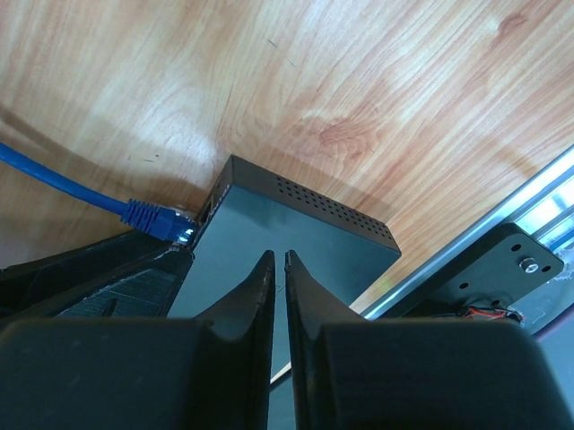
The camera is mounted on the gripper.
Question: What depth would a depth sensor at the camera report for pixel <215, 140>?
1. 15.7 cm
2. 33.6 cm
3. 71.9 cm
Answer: 1. 15.7 cm

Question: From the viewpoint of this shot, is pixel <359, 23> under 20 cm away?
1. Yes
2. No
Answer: 1. Yes

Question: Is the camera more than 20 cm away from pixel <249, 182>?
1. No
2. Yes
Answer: 1. No

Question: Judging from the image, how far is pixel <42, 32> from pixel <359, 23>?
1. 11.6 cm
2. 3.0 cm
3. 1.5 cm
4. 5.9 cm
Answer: 1. 11.6 cm

